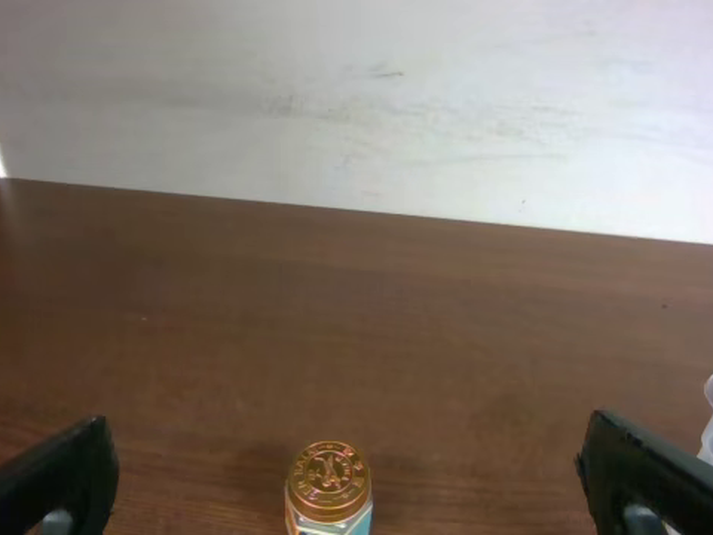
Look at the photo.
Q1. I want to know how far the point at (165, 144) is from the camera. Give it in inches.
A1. roughly 24.9 inches

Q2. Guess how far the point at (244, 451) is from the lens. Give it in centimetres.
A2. roughly 29.5 centimetres

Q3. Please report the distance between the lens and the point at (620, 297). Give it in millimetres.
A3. roughly 483 millimetres

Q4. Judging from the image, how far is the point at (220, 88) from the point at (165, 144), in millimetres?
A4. roughly 111 millimetres

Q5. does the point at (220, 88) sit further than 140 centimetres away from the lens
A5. no

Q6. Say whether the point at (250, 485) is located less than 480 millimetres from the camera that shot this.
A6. yes

